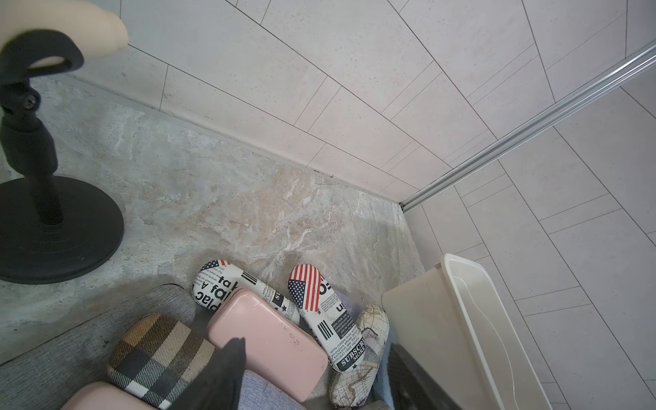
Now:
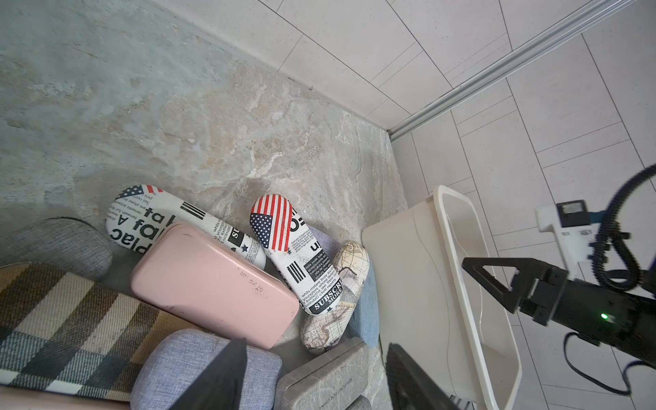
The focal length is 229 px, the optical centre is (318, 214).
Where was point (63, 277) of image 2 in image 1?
[176, 324]
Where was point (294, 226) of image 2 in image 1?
[323, 289]
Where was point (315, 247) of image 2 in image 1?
[340, 308]
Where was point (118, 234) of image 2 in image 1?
[200, 295]
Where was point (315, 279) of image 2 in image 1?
[341, 336]
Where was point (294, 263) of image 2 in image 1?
[323, 322]
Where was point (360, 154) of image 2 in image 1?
[376, 226]
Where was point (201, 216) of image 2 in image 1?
[254, 282]
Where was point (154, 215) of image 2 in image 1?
[224, 282]
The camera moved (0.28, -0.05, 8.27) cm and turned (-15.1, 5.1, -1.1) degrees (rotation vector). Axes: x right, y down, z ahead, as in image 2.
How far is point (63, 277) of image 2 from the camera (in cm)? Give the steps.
In image 1: (176, 324)
Lens distortion: small, but non-square pixels can throw off triangulation
Depth ≈ 14.9 cm
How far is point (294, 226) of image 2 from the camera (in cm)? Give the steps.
In image 1: (323, 289)
Lens distortion: small
Without the rotation = (323, 289) rotated by (15.1, -5.1, 1.1) degrees = (302, 226)
Parallax in x = 302 − 294 = 8 px, too small to triangulate
Depth ≈ 29.5 cm
